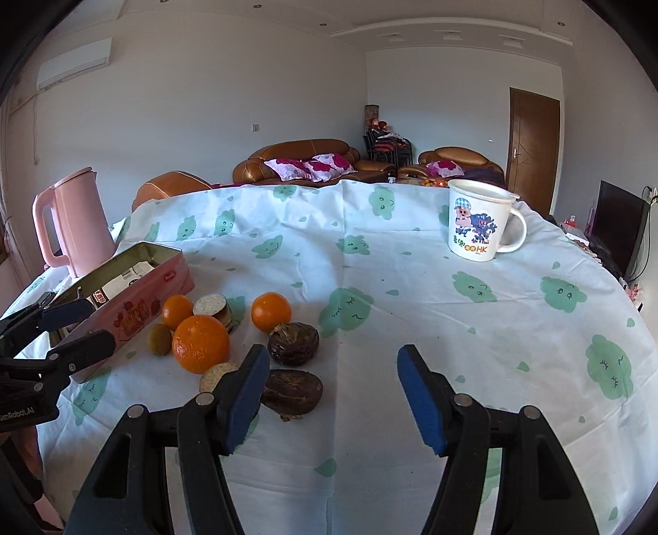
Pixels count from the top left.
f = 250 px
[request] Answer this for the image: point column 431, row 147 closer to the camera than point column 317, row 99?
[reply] No
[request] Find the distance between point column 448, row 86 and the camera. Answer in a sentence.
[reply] The camera depth at point column 448, row 86 is 9.3 feet.
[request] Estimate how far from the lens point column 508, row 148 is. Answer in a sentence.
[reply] From the lens, point column 508, row 148 is about 9.2 feet away.
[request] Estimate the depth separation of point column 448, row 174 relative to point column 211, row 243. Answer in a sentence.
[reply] The depth of point column 448, row 174 minus the depth of point column 211, row 243 comes out to 8.1 feet.
